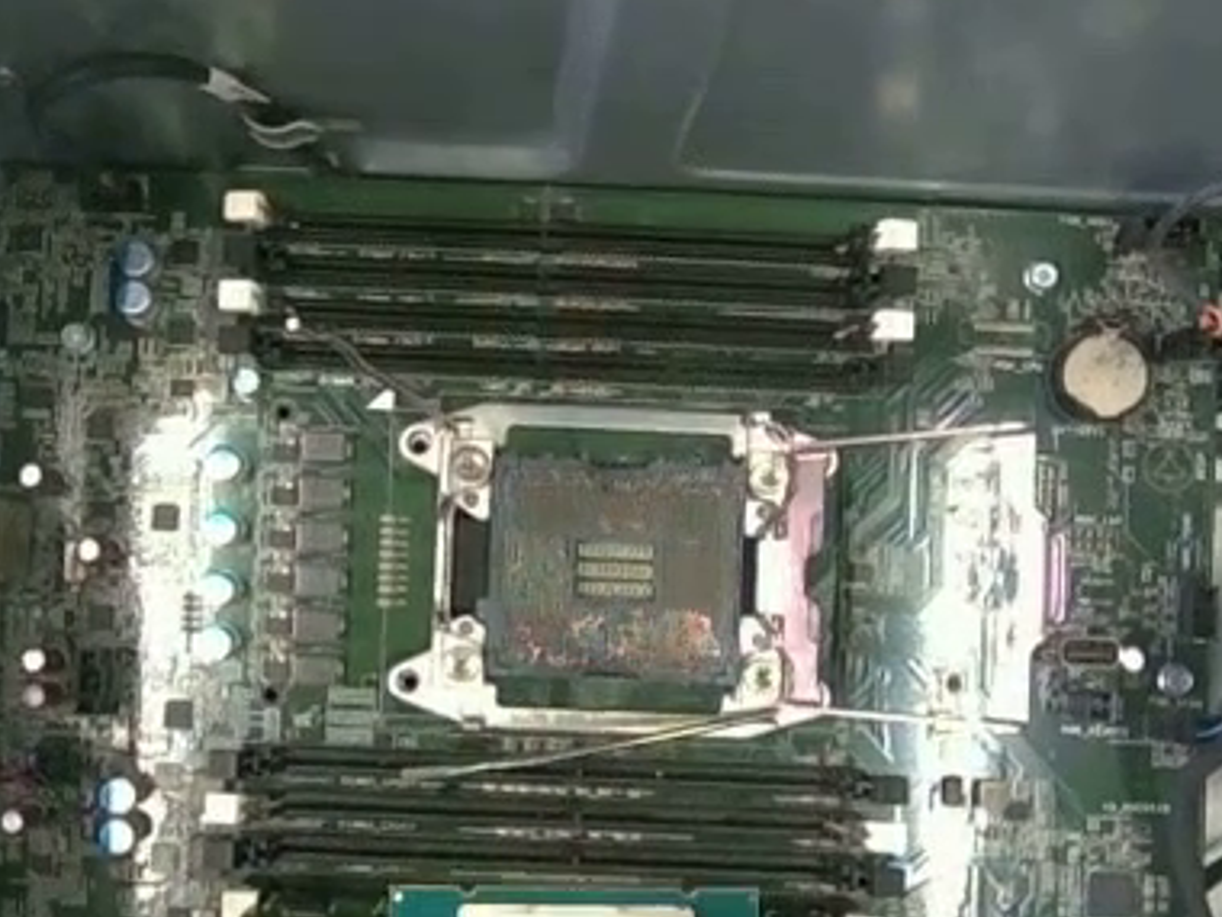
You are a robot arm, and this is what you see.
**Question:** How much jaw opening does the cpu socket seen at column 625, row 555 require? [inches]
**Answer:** It's about 3.4 inches across.

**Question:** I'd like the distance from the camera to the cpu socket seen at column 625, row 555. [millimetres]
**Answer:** Maybe 299 millimetres.

